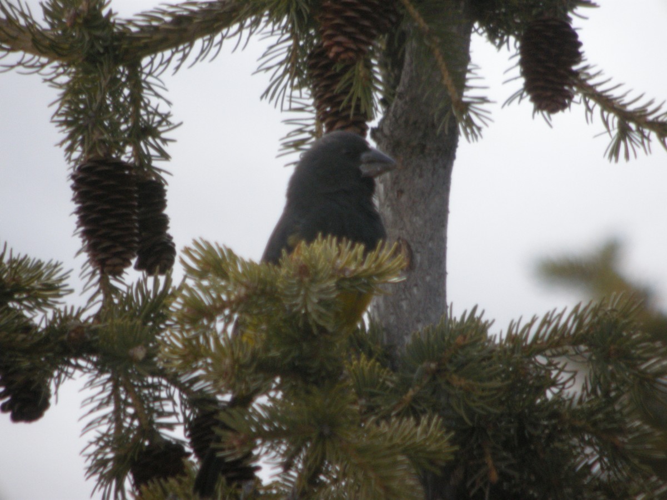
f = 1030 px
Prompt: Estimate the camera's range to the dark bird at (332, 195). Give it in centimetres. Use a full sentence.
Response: The scene depth at the dark bird at (332, 195) is 64.6 cm.

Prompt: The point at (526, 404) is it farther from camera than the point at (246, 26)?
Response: No

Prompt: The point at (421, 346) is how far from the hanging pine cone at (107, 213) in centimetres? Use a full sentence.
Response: In the real scene, the hanging pine cone at (107, 213) and the point at (421, 346) are separated by 15.9 cm, point to point.

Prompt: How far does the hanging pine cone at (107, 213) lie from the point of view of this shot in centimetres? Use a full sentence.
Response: Measured from the camera, the hanging pine cone at (107, 213) is 46.8 cm away.

